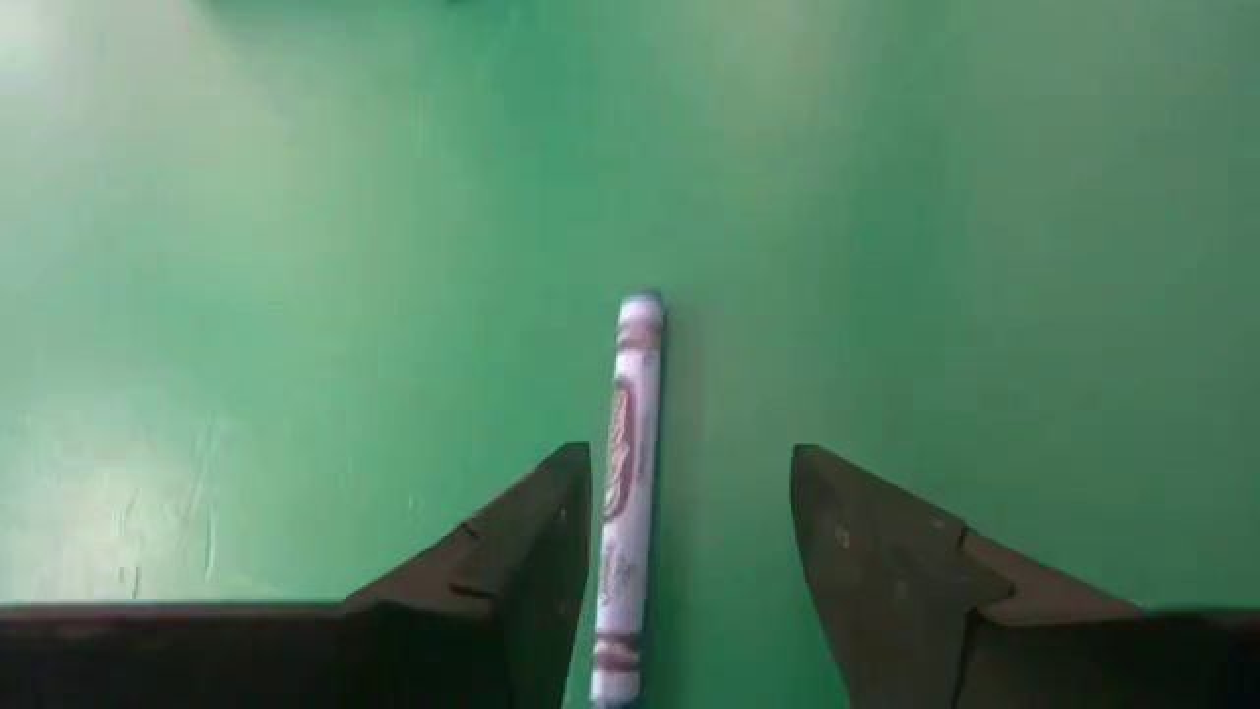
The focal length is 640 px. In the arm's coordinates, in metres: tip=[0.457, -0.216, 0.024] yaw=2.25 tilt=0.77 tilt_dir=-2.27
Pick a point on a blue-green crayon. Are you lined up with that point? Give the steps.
Blue-green crayon: pixel (627, 493)
Where the gripper would land if lowered vertically: (703, 491)
Offset right in the image ≈ -0.014 m
Offset up in the image ≈ -0.001 m
Image right, in the arm's axes = (cos(yaw), sin(yaw)) = (cos(2.25), sin(2.25)) = (-0.628, 0.778)
Image up, in the arm's axes = (-sin(yaw), cos(yaw)) = (-0.778, -0.628)
Move = offset right * image right + offset up * image up = -0.014 * (-0.628, 0.778) + (-0.001) * (-0.778, -0.628) = (0.010, -0.010) m
Target = tip + move = (0.457, -0.216) + (0.010, -0.010) = (0.467, -0.226) m
Distance to move = sqrt(0.010^2 + (-0.010)^2) = 0.014 m
Lined up (within 0.02 m)? 0.014 < 0.02, so yes
